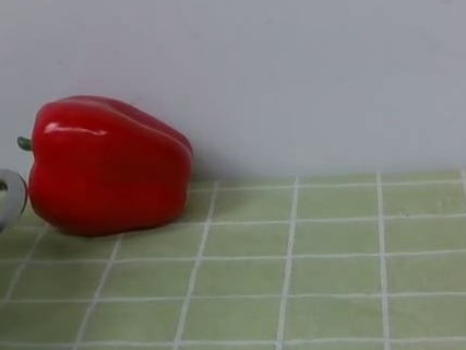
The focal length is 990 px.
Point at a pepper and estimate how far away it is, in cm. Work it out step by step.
Location: (112, 156)
Endpoints: (30, 174), (191, 149)
Size in the image = √((191 − 30)² + (174 − 149)²) = 163 px
Real size ≈ 7.8 cm
Depth = focal length × real size / size in the image = 990 × 7.8 / 163 = 47.4 cm
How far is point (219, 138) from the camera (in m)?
0.513
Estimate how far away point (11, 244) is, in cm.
48.1
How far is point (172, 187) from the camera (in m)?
0.474
